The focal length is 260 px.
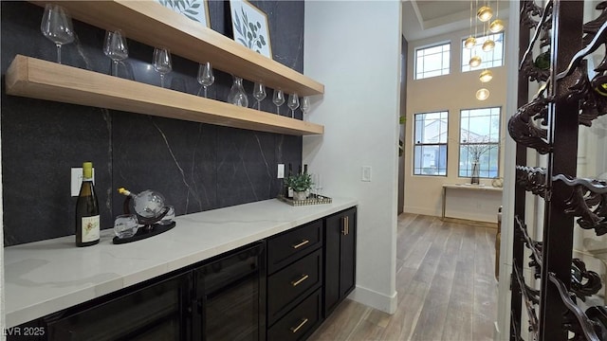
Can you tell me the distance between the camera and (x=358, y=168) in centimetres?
234

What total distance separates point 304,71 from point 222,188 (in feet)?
5.06

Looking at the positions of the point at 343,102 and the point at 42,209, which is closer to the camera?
the point at 42,209

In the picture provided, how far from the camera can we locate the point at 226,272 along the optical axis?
3.81 ft

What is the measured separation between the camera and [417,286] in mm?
2611

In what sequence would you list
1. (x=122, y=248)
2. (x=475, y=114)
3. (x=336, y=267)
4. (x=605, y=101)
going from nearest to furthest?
(x=605, y=101), (x=122, y=248), (x=336, y=267), (x=475, y=114)

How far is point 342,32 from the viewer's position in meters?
2.42

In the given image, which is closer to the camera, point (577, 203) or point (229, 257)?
point (577, 203)

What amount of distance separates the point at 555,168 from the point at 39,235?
73.5 inches

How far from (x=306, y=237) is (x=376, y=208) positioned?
0.83 metres

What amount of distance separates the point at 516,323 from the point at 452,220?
496cm

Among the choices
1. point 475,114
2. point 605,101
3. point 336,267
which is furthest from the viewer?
point 475,114

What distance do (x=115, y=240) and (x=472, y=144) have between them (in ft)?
21.3

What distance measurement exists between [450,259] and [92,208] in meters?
3.75

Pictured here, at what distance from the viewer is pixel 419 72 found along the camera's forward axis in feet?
20.9

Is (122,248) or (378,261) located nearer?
(122,248)

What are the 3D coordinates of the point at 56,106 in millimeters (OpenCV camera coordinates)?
(-1122, -291, 1158)

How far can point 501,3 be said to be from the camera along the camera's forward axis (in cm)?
495

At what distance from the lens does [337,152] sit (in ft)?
8.08

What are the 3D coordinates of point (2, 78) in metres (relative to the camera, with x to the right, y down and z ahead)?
(-1.20, -0.37, 1.02)

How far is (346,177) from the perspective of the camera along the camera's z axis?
2.41 m

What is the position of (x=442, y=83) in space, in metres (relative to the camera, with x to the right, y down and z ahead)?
(3.22, -2.01, 5.92)

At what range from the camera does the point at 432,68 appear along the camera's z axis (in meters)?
6.23
